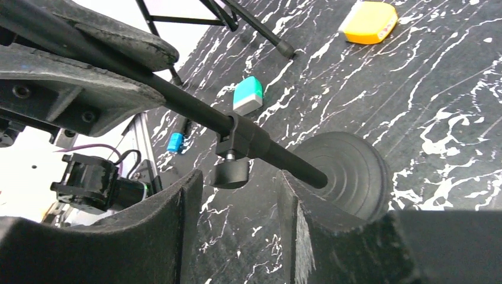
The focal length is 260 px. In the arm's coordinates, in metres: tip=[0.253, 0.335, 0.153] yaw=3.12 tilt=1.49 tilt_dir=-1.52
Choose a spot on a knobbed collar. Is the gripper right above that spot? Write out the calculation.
Knobbed collar: pixel (237, 148)
Where the gripper would land: (237, 174)
Gap right in the image: about 0.006 m
Gap up in the image: about 0.013 m
Image right, in the arm's axes = (cos(yaw), sin(yaw)) = (cos(3.12), sin(3.12)) = (-1.000, 0.022)
Image up, in the arm's axes = (-sin(yaw), cos(yaw)) = (-0.022, -1.000)
Move = gap right * image right + gap up * image up = 0.006 * (-1.000, 0.022) + 0.013 * (-0.022, -1.000) = (-0.006, -0.013) m
Target = tip + move = (0.253, 0.335) + (-0.006, -0.013) = (0.247, 0.322) m
Length of the move = sqrt((-0.006)^2 + (-0.013)^2) = 0.014 m
Lined up (within 0.02 m)? 0.014 < 0.02, so yes
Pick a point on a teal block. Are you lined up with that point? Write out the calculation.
Teal block: pixel (247, 94)
Where the gripper would land: (237, 174)
Gap right in the image: about -0.084 m (measured in the arm's xy plane; from this camera angle, the point appears right of the landing spot)
Gap up in the image: about 0.200 m
Image right, in the arm's axes = (cos(yaw), sin(yaw)) = (cos(3.12), sin(3.12)) = (-1.000, 0.022)
Image up, in the arm's axes = (-sin(yaw), cos(yaw)) = (-0.022, -1.000)
Move = gap right * image right + gap up * image up = -0.084 * (-1.000, 0.022) + 0.200 * (-0.022, -1.000) = (0.080, -0.202) m
Target = tip + move = (0.253, 0.335) + (0.080, -0.202) = (0.333, 0.133) m
Length of the move = sqrt(0.080^2 + (-0.202)^2) = 0.217 m
Lined up (within 0.02 m)? 0.217 >= 0.02, so no
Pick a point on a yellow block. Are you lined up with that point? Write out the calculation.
Yellow block: pixel (370, 20)
Where the gripper would land: (237, 174)
Gap right in the image: about 0.094 m
Gap up in the image: about 0.200 m
Image right, in the arm's axes = (cos(yaw), sin(yaw)) = (cos(3.12), sin(3.12)) = (-1.000, 0.022)
Image up, in the arm's axes = (-sin(yaw), cos(yaw)) = (-0.022, -1.000)
Move = gap right * image right + gap up * image up = 0.094 * (-1.000, 0.022) + 0.200 * (-0.022, -1.000) = (-0.098, -0.198) m
Target = tip + move = (0.253, 0.335) + (-0.098, -0.198) = (0.155, 0.137) m
Length of the move = sqrt((-0.098)^2 + (-0.198)^2) = 0.221 m
Lined up (within 0.02 m)? 0.221 >= 0.02, so no
